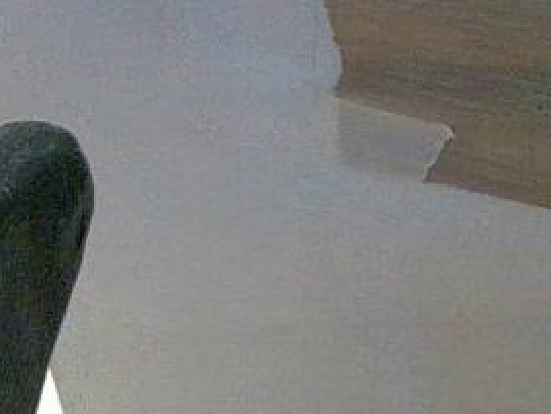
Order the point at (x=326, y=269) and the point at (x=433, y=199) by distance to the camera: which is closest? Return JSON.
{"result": "point at (x=433, y=199)"}
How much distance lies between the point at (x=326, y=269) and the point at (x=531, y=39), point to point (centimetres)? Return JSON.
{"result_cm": 17.3}
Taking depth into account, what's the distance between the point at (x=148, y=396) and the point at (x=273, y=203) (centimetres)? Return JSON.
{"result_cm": 23.6}
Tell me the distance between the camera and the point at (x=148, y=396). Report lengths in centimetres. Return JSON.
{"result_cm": 57.8}
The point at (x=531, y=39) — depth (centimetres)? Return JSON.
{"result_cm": 27.8}
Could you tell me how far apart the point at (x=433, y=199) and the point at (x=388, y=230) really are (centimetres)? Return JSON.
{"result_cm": 3.2}
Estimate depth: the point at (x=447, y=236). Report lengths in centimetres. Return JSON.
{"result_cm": 36.6}
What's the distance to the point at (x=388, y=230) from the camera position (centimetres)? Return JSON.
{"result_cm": 37.9}
